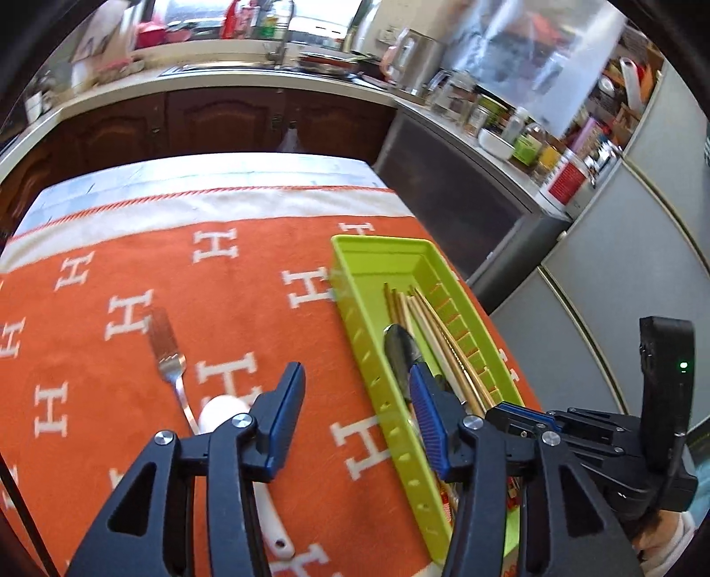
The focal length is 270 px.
> Please tell me whether pixel (407,508) or pixel (453,115) is farther from the camera.
Options: pixel (407,508) | pixel (453,115)
pixel (453,115)
> How much distance separates the camera from pixel (311,495)?
Options: 8.4 in | 5.8 in
5.8 in
> Tell me the distance between pixel (498,505) and pixel (453,115).
Options: 18.1 in | 39.6 in
39.6 in
> Say the depth of pixel (538,251).
Options: 10.8 in | 21.5 in | 42.9 in | 5.4 in
21.5 in
> Okay, how far behind pixel (498,505) does pixel (421,251) sit?
Options: 5.1 in | 9.9 in | 19.2 in | 2.6 in
9.9 in
> Need depth of pixel (486,262) from the camera.
Options: 24.3 in | 96.9 in | 48.5 in | 193.7 in
24.3 in
